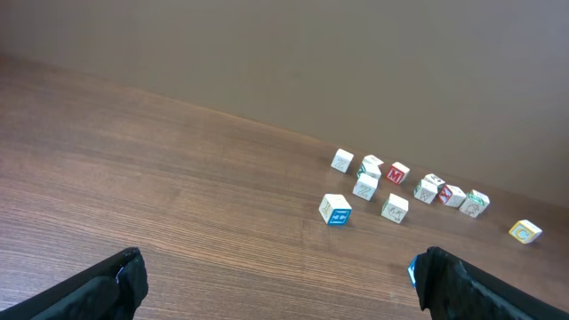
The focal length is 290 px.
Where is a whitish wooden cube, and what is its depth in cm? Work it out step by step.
Location: (334, 209)
Edge pixels: (328, 224), (341, 195)
Size in the image = sqrt((341 - 328)^2 + (224 - 195)^2) = 32 px
Actual size ≈ 4.4 cm
Depth = focal length * actual size / size in the image = 290 * 4.4 / 32 = 39.9 cm
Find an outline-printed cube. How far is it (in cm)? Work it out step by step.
Location: (366, 185)
Edge pixels: (360, 197), (370, 177)
Size in the image = sqrt((370 - 360)^2 + (197 - 177)^2) = 22 px
Actual size ≈ 3.7 cm
Depth = focal length * actual size / size in the image = 290 * 3.7 / 22 = 48.8 cm
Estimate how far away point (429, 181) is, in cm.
55.9
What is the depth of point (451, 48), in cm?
54.6
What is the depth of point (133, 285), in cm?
8.9
